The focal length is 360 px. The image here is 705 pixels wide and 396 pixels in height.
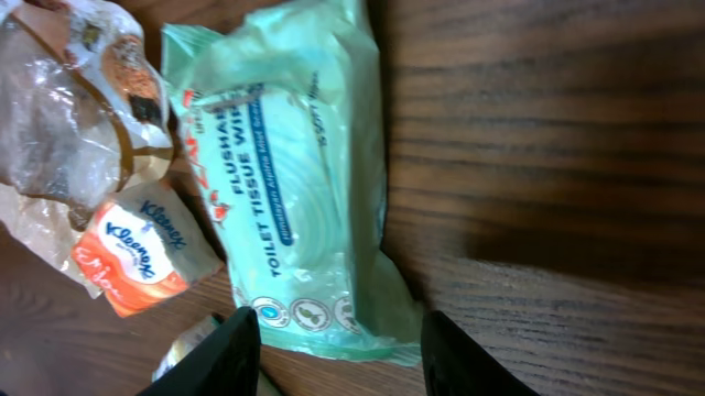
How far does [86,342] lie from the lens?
30.9cm

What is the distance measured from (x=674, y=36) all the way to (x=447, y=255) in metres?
0.07

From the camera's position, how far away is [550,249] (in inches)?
3.85

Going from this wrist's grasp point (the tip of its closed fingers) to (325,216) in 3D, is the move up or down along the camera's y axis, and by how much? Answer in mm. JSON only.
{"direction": "up", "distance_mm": 29}

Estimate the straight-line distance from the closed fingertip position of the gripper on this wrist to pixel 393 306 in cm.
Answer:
2.3

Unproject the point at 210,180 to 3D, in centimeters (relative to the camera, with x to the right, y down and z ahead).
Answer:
(-4.3, -0.5, 11.0)

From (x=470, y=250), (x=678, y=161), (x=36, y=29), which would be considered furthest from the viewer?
(x=36, y=29)

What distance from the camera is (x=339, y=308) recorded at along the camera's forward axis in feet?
0.36

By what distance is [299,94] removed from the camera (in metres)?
0.09

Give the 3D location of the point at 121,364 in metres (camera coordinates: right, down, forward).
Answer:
(-0.183, 0.136, 0.285)

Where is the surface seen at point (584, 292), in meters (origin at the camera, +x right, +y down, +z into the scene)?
(0.064, 0.026, 0.097)

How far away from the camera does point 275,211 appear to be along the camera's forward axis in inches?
4.07

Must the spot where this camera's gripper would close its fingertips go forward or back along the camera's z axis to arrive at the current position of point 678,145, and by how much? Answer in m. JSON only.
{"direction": "back", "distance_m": 0.017}

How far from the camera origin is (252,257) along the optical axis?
4.50 inches

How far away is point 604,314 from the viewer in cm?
9.6

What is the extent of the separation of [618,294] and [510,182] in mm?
40

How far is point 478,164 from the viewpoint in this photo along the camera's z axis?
10.0 cm

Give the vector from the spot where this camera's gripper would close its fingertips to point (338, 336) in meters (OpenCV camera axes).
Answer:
(-0.003, 0.010, 0.020)

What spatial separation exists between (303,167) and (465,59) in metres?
0.05

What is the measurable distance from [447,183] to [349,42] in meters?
0.05

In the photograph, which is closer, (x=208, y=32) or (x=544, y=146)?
(x=544, y=146)

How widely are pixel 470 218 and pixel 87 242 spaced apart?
162 mm

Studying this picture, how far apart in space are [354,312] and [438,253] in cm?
3.3

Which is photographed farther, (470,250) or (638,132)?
(470,250)

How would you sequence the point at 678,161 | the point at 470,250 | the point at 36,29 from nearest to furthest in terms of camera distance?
the point at 678,161 < the point at 470,250 < the point at 36,29

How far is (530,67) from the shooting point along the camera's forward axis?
87 mm

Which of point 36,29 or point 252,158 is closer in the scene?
point 252,158
